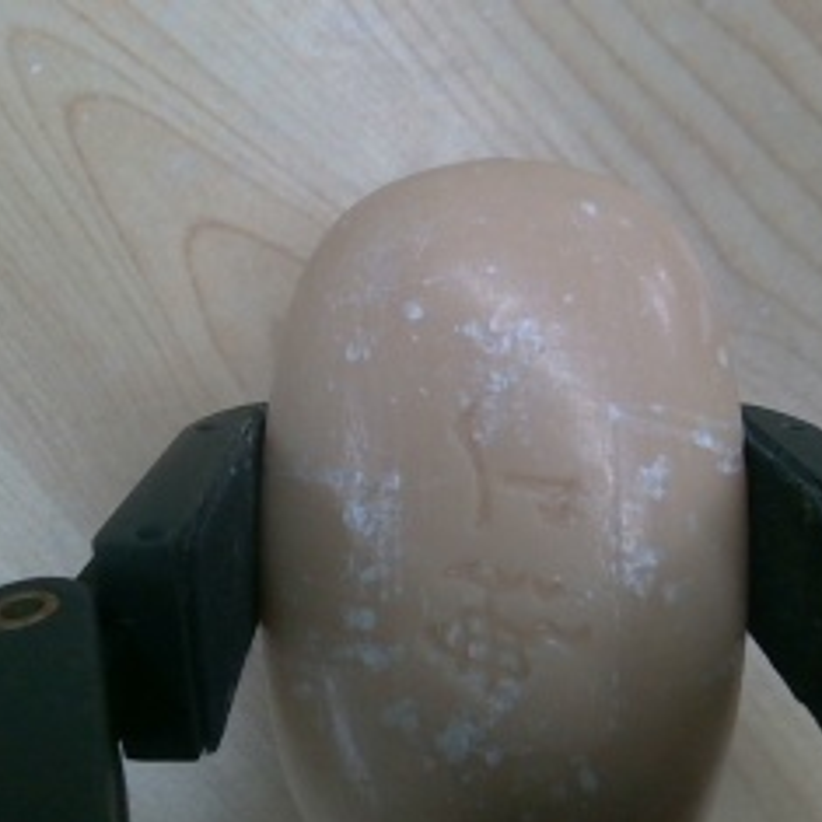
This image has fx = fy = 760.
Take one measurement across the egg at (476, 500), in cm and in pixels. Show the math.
True size ≈ 5.0 cm
Edge pixels: (264, 500), (743, 500)
Size in pixels = 743 - 264 = 479 px
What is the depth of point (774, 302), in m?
0.13
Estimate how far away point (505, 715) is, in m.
0.07
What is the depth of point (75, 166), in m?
0.13
